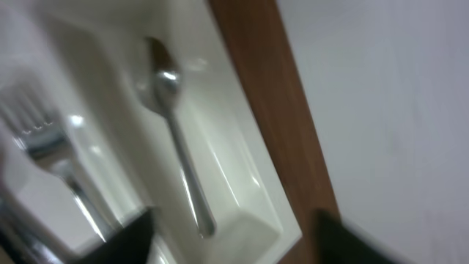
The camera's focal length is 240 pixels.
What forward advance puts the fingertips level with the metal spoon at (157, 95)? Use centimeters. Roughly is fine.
around 14 cm
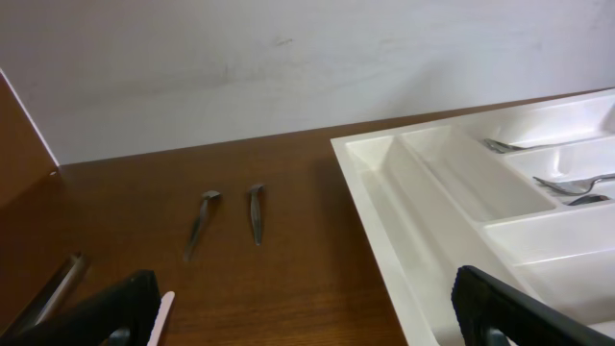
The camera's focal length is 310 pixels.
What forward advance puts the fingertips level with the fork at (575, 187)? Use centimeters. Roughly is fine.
around 24 cm
